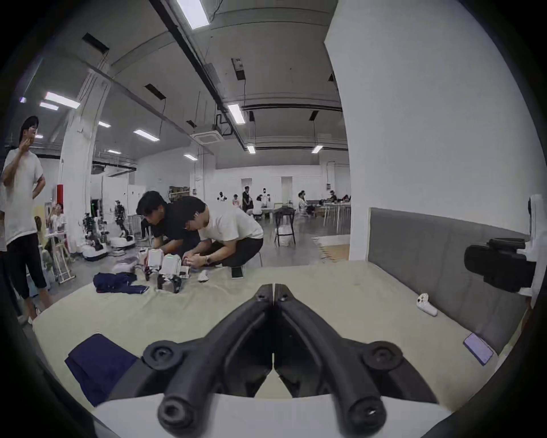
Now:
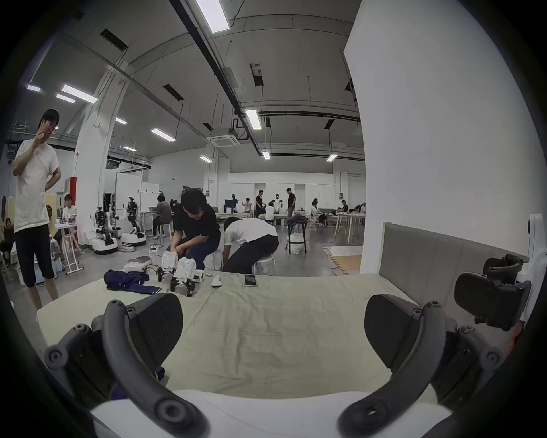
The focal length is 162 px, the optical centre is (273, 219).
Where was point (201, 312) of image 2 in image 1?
[187, 308]
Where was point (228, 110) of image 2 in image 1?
[211, 106]
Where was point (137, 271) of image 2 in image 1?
[125, 272]
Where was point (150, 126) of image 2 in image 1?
[134, 127]
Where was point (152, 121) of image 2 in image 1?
[135, 122]
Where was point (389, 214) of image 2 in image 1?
[375, 200]
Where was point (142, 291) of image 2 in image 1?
[130, 290]
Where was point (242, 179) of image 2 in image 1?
[228, 175]
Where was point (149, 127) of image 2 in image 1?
[132, 128]
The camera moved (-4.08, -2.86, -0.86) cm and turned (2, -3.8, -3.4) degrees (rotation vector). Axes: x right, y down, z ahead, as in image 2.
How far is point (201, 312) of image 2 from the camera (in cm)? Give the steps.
Same point in image 1: (187, 308)
Lens distortion: too large to triangulate
Depth by eye ≈ 61.0 cm
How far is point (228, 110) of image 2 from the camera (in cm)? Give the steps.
Same point in image 1: (211, 106)
Lens distortion: too large to triangulate
Depth by eye ≈ 600.4 cm
